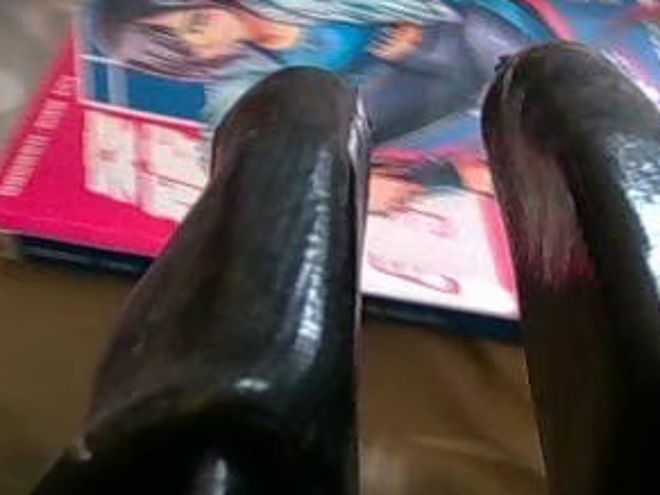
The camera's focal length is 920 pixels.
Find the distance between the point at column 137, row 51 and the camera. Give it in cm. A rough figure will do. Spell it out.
Thirty centimetres.
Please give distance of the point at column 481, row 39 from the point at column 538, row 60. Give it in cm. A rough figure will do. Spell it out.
Twenty-two centimetres.
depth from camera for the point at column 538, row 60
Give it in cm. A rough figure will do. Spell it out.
Nine centimetres.
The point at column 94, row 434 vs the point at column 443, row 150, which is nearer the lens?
The point at column 94, row 434.
